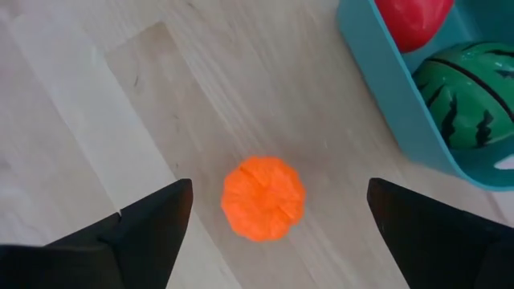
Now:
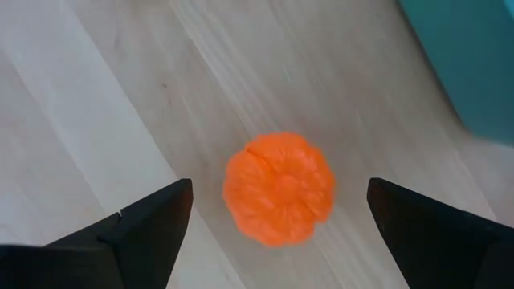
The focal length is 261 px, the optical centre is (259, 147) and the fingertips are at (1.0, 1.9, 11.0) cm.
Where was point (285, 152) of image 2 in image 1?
[268, 172]
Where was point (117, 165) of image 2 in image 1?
[131, 177]
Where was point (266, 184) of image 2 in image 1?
[254, 195]
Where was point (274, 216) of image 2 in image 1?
[259, 220]
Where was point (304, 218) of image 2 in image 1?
[282, 222]
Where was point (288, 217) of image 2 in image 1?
[270, 220]
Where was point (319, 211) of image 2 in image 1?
[293, 216]
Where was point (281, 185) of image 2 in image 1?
[266, 196]
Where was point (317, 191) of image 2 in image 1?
[292, 201]
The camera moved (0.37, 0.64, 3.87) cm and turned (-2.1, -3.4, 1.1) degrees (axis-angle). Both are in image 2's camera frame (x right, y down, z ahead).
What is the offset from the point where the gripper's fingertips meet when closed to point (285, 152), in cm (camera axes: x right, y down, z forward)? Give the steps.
Same point in image 1: (268, 172)
Lens distortion: small
Without the rotation = (268, 172) rotated by (2.1, 3.4, -1.1) degrees = (284, 162)
Disparity in y = 162 - 152 = 10 px
Pixels from centre = 162 - 147 = 15 px
Depth = (focal length * move down - pixels from centre * move ahead) / disparity = (261 * 0.64 - 15 * 3.87) / 10 = (167.04 - 58.05) / 10 = 108.99 / 10 = 10.9 cm
Right of the camera = (x - centre x) * depth / focal length = (285 - 259) * 10.9 / 261 = 1.1 cm
Down from the camera = (y - centre y) * depth / focal length = (152 - 147) * 10.9 / 261 = 0.2 cm
From the fingertips = (right, down, depth) - fingertips = (1.1, 0.2, 10.9) - (1.0, 1.9, 11.0) = (0.1, -1.7, -0.1) cm
Is that point where the fingertips would close? maybe
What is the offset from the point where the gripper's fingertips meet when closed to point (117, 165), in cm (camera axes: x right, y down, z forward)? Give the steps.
Same point in image 1: (131, 177)
Lens distortion: small
Without the rotation = (131, 177) rotated by (2.1, 3.4, -1.1) degrees = (151, 169)
Disparity in x = 151 - 117 = 34 px
Pixels from centre = 151 - 259 = -108 px
Depth = (focal length * move right - pixels from centre * move ahead) / disparity = (261 * 0.37 - (-108) * 3.87) / 34 = (96.57 - (-417.96)) / 34 = 514.53 / 34 = 15.1 cm
Right of the camera = (x - centre x) * depth / focal length = (117 - 259) * 15.1 / 261 = -8.2 cm
Down from the camera = (y - centre y) * depth / focal length = (165 - 147) * 15.1 / 261 = 1.0 cm
From the fingertips = (right, down, depth) - fingertips = (-8.2, 1.0, 15.1) - (1.0, 1.9, 11.0) = (-9.2, -0.9, 4.1) cm
Is that point where the fingertips would close? no
